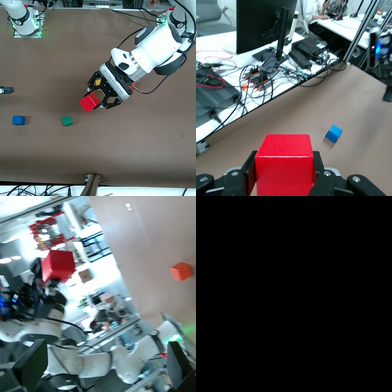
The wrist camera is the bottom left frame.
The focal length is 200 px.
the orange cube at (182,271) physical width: 77mm
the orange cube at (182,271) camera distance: 751mm
